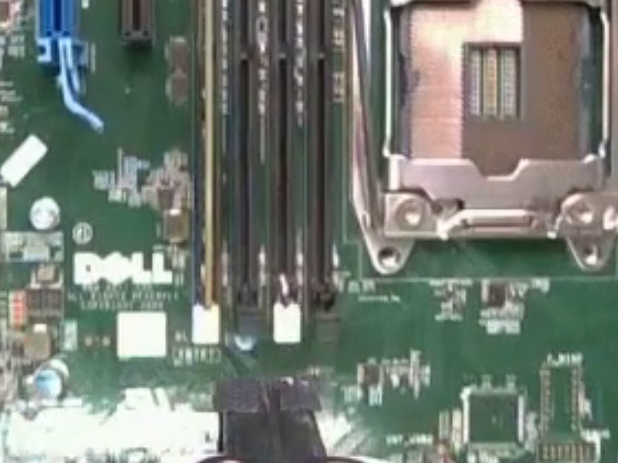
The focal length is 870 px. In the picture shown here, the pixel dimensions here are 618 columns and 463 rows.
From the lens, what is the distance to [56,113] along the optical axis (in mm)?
228

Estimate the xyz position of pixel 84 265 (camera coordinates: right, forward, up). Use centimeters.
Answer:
(-6.1, 23.3, -0.9)

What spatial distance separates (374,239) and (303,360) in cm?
3.9

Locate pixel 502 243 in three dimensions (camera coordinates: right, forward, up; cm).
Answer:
(5.2, 24.7, -0.3)

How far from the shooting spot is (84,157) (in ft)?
0.755

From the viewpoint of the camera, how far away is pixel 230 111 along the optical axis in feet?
0.759

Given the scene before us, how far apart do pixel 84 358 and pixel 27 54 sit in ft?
0.277

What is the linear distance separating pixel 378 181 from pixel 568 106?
5.6cm

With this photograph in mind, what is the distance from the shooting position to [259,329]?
23.7 centimetres

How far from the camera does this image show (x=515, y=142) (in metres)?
0.241

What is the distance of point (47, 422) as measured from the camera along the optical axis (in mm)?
238

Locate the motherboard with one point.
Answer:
(69, 175)

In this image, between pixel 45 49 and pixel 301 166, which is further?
pixel 301 166

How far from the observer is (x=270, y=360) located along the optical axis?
243 mm

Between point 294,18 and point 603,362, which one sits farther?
point 603,362

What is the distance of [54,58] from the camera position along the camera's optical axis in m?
0.214

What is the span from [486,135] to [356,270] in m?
0.051
